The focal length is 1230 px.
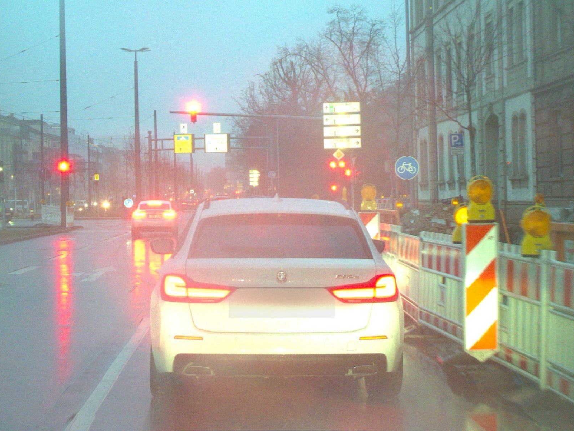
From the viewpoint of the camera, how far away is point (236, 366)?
7726 mm

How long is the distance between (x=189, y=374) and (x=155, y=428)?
433 millimetres

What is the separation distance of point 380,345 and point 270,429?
861 mm

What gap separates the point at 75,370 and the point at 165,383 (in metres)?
0.58

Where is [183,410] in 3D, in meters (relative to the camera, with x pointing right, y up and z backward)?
(-0.64, -1.21, -7.67)

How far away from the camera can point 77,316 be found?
25.9 ft

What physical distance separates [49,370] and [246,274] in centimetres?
140

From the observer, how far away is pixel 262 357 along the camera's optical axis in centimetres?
771

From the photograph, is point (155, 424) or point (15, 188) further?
point (15, 188)

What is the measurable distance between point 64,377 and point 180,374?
2.37 ft

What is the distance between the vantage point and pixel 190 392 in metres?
7.71

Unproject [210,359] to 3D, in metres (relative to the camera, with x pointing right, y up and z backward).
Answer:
(-0.48, -0.90, -7.72)

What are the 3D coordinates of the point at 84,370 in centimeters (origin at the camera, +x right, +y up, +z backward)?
(-128, -97, -775)

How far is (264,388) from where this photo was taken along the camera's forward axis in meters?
7.75

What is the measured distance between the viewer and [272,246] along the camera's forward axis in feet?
25.6

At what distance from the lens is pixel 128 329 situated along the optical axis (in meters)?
7.75

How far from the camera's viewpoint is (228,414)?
7.69 metres

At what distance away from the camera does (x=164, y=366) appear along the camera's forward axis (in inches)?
305

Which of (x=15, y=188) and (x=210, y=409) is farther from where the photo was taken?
(x=15, y=188)

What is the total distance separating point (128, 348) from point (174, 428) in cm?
57
